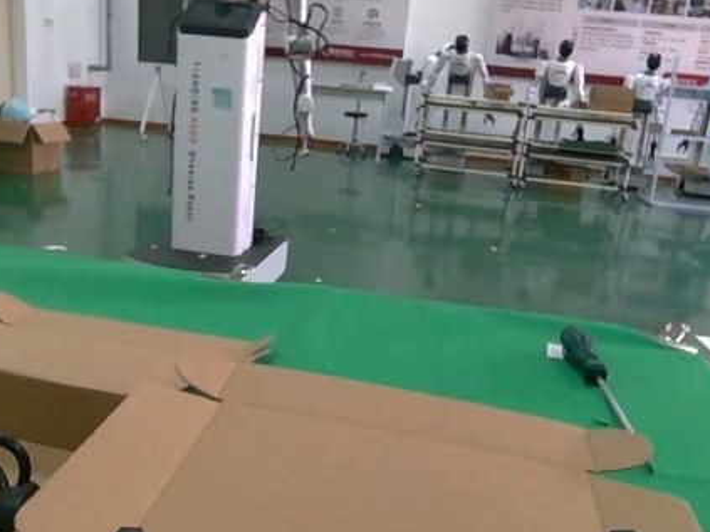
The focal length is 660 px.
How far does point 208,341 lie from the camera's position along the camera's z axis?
634 mm

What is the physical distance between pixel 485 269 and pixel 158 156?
142.44 inches

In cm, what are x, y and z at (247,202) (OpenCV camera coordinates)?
(-43.3, -25.5, 263.0)

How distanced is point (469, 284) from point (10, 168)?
12.497 feet

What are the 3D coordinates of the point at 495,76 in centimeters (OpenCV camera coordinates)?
(137.3, -185.6, 651.1)

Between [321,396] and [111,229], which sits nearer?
[321,396]

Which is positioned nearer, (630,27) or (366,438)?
(366,438)

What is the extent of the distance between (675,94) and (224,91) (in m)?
5.030

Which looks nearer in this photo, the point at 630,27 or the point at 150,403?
the point at 150,403

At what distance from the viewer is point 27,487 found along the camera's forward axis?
13.83 inches

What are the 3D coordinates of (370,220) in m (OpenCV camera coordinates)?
(0.098, -0.309, 4.533)

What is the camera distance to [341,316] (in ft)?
2.433

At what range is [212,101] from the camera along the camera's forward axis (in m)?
2.441

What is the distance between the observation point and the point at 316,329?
699mm

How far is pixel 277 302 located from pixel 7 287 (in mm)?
309

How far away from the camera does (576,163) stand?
20.551 feet

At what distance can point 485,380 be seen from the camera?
0.625 meters

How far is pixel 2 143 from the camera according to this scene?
16.571 ft

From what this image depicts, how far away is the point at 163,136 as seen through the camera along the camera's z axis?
688.4cm

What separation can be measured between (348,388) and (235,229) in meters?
2.184

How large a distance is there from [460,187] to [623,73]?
6.565 ft

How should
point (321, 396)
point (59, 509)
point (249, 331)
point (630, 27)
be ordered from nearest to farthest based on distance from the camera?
point (59, 509), point (321, 396), point (249, 331), point (630, 27)

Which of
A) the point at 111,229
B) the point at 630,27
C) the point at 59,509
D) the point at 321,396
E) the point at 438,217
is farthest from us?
the point at 630,27
